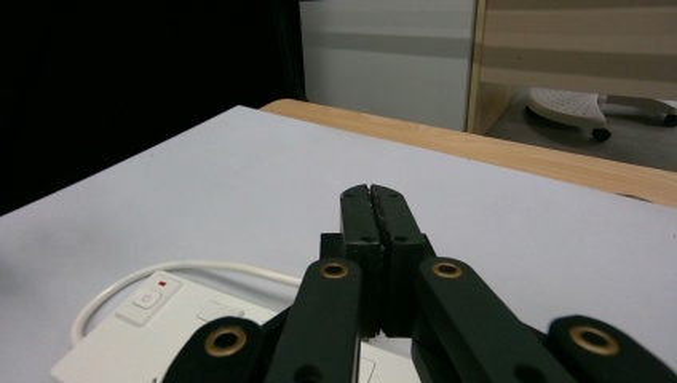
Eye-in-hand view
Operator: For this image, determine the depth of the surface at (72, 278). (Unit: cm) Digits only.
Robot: 30.0
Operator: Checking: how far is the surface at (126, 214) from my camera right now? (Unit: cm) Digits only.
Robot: 37.0
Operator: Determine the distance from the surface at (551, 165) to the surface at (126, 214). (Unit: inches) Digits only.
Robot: 18.4
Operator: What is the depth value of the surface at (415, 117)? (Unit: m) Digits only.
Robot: 1.545
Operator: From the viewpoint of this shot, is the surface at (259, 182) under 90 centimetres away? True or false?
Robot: True
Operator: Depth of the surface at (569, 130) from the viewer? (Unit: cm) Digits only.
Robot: 154.4
